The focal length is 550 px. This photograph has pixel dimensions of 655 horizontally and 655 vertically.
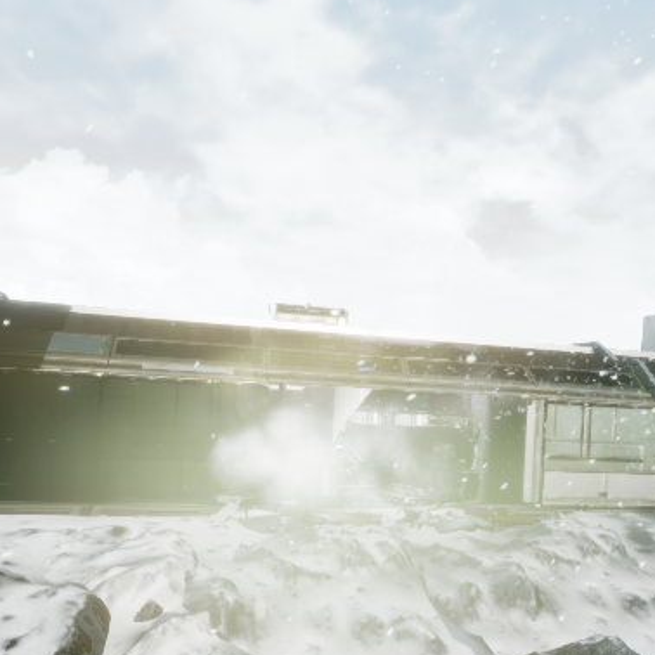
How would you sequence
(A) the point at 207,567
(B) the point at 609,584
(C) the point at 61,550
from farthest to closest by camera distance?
(B) the point at 609,584
(C) the point at 61,550
(A) the point at 207,567

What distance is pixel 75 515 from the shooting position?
35.7 feet

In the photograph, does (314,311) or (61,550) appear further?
(314,311)

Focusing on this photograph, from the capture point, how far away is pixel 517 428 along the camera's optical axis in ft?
46.1

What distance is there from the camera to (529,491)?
13.9m

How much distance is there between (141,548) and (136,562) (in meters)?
0.55

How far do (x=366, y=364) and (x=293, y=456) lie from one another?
6.87 meters

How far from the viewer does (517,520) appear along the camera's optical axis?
11.9 metres

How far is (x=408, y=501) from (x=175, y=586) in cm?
674

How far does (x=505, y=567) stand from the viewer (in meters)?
8.88

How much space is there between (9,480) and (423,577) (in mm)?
8738

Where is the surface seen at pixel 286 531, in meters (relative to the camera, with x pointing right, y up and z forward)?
(-0.81, -4.10, 10.59)

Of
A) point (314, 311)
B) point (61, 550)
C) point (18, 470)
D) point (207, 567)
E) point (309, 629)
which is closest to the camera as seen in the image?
point (309, 629)

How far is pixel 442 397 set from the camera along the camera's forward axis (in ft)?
73.6

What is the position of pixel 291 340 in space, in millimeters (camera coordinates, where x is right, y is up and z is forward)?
(-986, -482, 15442)

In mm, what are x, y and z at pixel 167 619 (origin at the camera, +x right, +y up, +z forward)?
(-1975, -3625, 6464)

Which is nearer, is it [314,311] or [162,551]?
[162,551]

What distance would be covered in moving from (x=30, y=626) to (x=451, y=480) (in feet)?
52.3

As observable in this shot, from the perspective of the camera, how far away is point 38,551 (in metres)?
8.64

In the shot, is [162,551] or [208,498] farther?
[208,498]

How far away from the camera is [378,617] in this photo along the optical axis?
7479 millimetres

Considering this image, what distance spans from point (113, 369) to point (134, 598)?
6325mm

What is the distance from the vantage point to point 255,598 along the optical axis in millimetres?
7538
